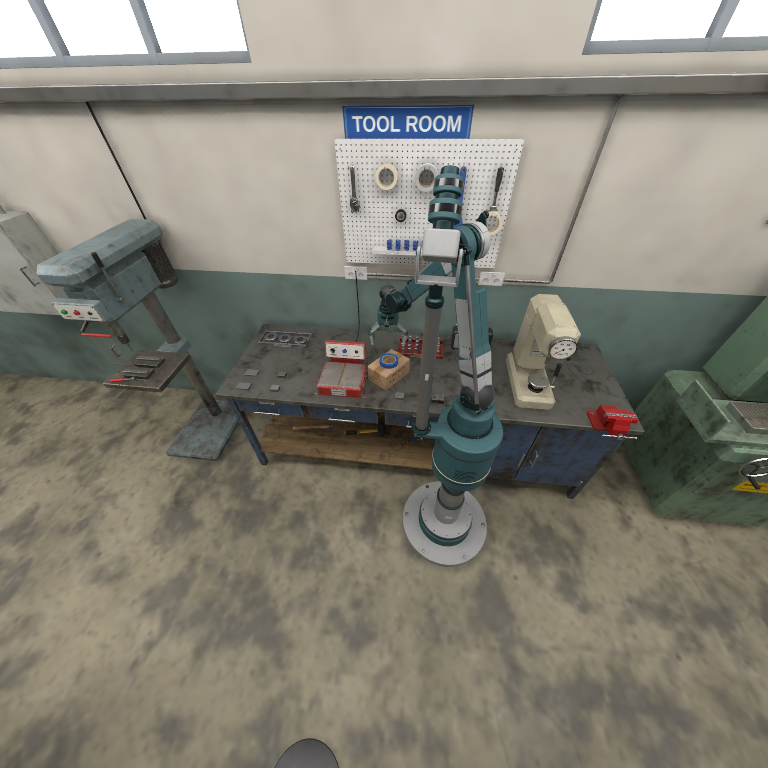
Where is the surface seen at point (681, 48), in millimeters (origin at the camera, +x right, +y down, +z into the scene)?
(1201, -1355, 1303)

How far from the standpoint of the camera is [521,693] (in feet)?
5.274

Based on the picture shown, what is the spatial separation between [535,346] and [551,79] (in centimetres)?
113.8

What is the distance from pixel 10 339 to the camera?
2.982 m

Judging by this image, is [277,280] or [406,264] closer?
[406,264]

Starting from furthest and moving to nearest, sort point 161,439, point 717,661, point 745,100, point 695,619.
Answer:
point 161,439
point 695,619
point 717,661
point 745,100

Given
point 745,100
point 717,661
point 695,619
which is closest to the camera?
point 745,100

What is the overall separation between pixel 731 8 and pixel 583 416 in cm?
170.1

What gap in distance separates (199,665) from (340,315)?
2.179 metres

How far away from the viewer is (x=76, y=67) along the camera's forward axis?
153.4 centimetres

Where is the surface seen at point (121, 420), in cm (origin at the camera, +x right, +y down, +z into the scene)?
(-235.9, 32.8, 290.1)

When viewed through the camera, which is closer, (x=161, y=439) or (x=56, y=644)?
(x=56, y=644)

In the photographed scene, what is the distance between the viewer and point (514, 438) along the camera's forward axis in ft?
6.228

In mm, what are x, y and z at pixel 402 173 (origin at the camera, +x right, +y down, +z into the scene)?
(94, -1074, 1647)

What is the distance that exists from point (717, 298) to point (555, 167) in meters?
1.307

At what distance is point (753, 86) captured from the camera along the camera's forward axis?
126.2 cm

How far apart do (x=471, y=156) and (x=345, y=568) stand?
2.394 meters

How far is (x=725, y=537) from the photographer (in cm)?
211.3

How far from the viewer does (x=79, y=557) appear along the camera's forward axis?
2090 millimetres

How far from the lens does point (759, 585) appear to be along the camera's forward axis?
1918mm

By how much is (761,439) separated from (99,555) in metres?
3.845

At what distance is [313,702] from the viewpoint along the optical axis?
5.239ft
